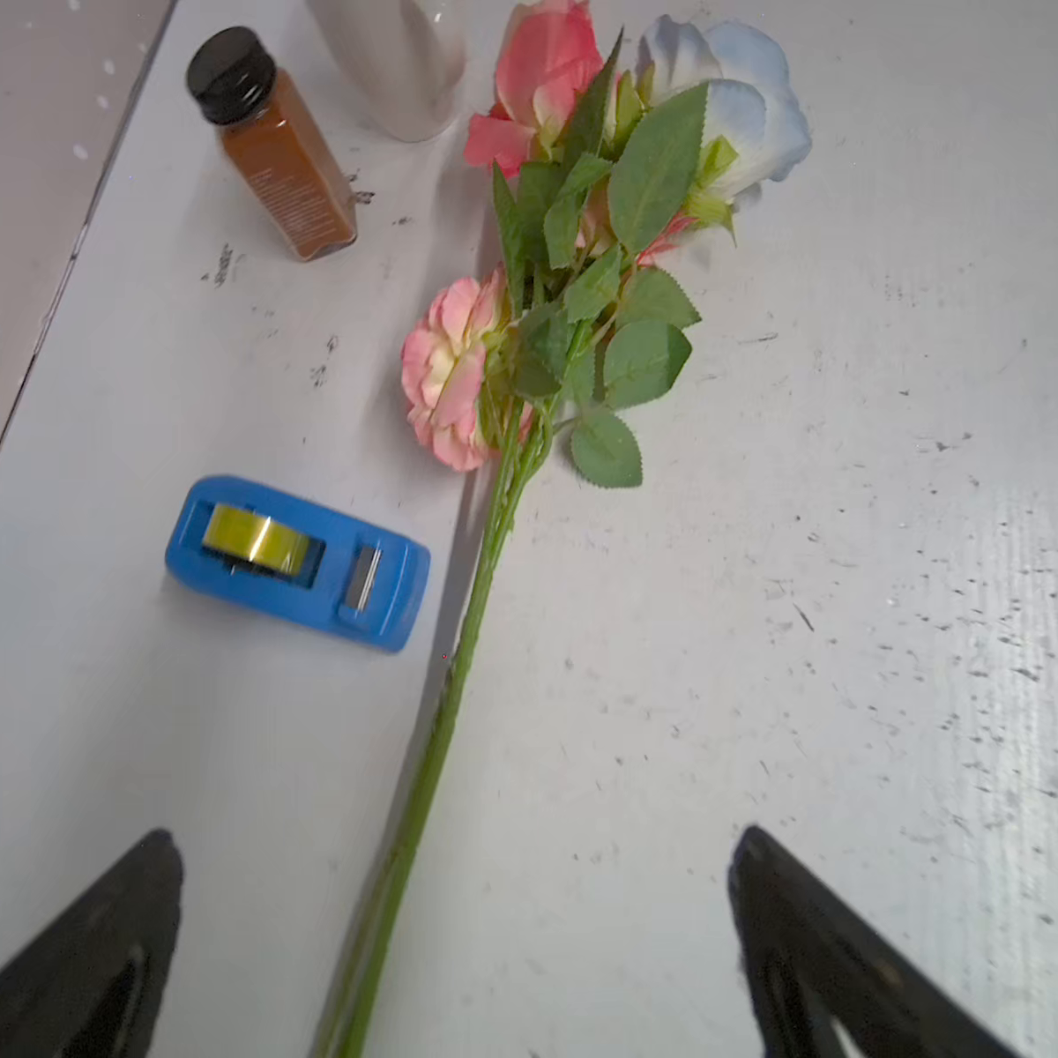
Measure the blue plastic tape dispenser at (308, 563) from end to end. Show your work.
Real size ≈ 12.2 cm
Endpoints: (178, 520), (421, 601)
Size in the image = √((421 - 178)² + (601 - 520)²) = 256 px
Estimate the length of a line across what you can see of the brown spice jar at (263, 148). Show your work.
Real size ≈ 4.8 cm
Endpoints: (234, 165), (314, 121)
Size in the image = √((314 - 234)² + (165 - 121)²) = 91 px
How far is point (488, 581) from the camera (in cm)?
26.3
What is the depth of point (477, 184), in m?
0.356
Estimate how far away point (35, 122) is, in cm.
45.5
